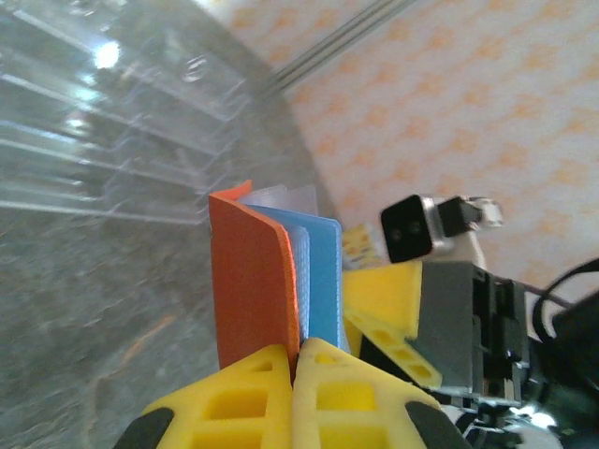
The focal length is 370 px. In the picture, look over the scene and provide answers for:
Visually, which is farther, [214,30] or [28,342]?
[214,30]

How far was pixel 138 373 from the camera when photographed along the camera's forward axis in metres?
0.228

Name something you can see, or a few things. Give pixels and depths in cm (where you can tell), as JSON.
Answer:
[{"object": "orange cover", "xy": [253, 281]}, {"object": "blue leaf", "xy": [323, 271], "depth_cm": 12.0}]

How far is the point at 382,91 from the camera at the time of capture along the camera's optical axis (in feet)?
2.615

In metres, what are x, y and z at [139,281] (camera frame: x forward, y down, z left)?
(0.261, 0.040, 0.110)

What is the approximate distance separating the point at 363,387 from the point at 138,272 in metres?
0.231

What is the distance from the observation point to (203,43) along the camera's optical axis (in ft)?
1.869

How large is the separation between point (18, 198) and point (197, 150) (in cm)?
14.3

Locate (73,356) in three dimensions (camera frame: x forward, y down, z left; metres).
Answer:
(0.200, 0.072, 0.121)

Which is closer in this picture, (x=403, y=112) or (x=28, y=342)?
(x=28, y=342)

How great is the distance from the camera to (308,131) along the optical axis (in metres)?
0.874

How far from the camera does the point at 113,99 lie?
248mm

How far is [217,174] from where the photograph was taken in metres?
0.422

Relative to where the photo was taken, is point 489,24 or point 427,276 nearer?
point 427,276

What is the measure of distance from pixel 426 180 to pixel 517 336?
1.994 ft

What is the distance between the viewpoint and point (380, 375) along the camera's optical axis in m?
0.072

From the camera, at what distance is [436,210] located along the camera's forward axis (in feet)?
0.769

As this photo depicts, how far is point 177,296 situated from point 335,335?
0.199m
